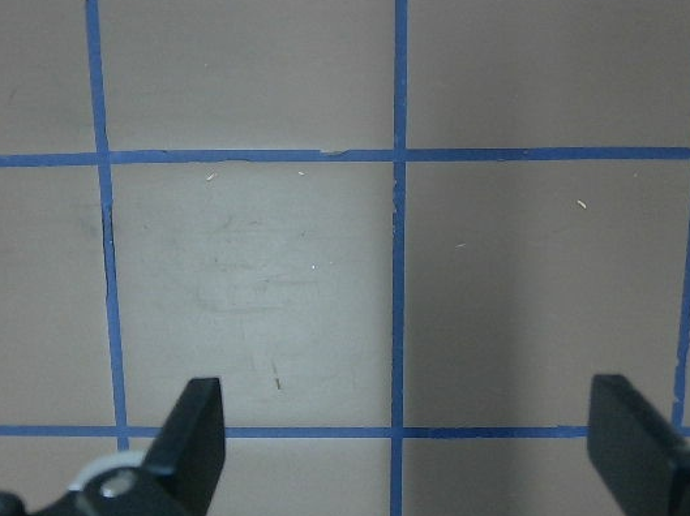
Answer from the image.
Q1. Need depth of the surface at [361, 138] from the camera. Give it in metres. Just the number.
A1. 0.485

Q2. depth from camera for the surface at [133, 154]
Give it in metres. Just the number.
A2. 0.495

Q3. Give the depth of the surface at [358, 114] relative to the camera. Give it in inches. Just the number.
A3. 18.9

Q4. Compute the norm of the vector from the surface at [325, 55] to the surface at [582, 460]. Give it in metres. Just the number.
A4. 0.407

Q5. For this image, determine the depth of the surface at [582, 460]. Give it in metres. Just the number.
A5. 0.532

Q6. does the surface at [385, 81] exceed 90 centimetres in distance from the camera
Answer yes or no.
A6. No

